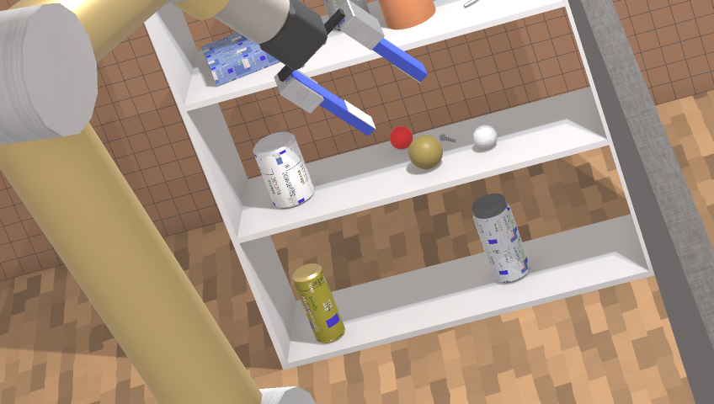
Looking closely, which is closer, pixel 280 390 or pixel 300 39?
pixel 280 390

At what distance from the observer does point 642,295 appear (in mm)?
4186

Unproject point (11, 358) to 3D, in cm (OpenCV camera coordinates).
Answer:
(-63.6, 28.7, 471.5)

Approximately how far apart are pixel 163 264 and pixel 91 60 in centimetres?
20.4

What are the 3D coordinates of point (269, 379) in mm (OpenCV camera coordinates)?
(-149, 300, 4343)

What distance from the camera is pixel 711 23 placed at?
4.675 meters

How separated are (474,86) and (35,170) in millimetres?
2744

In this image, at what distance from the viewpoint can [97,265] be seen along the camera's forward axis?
7.003ft

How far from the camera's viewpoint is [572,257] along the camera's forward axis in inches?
171.06

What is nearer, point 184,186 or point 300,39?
point 300,39

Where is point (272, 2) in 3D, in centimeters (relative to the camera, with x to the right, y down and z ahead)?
(-8.5, -20.1, 257.8)

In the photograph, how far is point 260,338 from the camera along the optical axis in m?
4.474

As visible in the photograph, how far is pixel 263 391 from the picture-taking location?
232.2 centimetres

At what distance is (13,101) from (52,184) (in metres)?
0.108

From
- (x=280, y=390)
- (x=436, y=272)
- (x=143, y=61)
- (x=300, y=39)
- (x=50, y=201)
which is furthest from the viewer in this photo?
(x=143, y=61)

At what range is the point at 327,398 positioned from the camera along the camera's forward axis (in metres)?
4.225

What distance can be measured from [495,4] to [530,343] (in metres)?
0.556

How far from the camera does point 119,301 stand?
2.163 meters

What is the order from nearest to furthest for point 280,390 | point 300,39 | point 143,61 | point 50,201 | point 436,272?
point 50,201
point 280,390
point 300,39
point 436,272
point 143,61

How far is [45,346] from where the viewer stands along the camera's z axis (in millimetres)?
4711

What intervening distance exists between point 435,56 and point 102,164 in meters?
2.669

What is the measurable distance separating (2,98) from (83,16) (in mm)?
185
